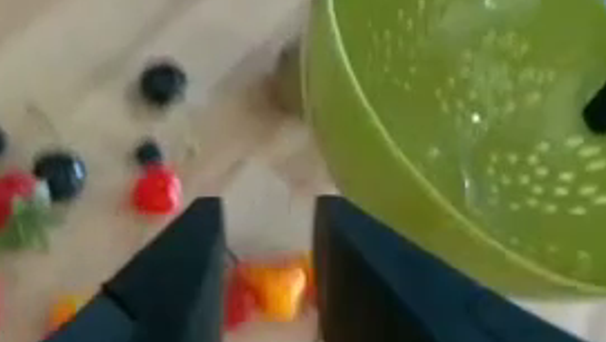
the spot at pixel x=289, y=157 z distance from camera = 42.5 centimetres.
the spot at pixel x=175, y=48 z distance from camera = 40.9 centimetres.
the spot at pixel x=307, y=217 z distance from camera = 41.5 centimetres.
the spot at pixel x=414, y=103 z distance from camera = 28.5 centimetres.
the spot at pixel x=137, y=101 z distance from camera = 38.1 centimetres.
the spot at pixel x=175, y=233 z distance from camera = 9.1 centimetres.
